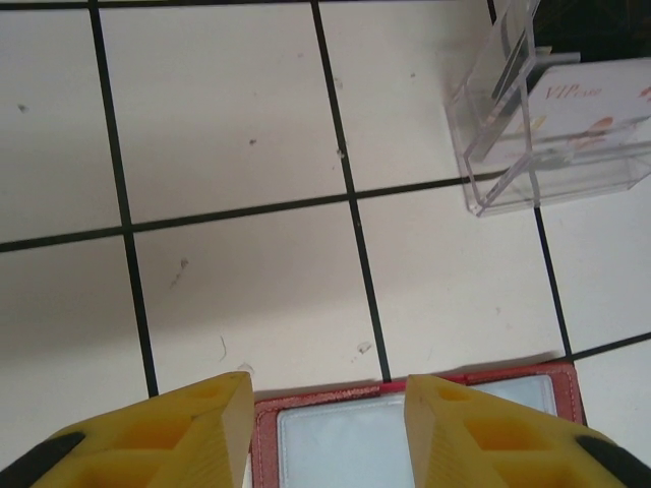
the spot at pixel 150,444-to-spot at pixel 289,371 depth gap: 10.6 cm
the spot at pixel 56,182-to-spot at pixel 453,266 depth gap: 3.4 cm
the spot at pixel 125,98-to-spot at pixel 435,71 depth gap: 3.4 cm
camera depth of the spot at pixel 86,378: 15.9 cm
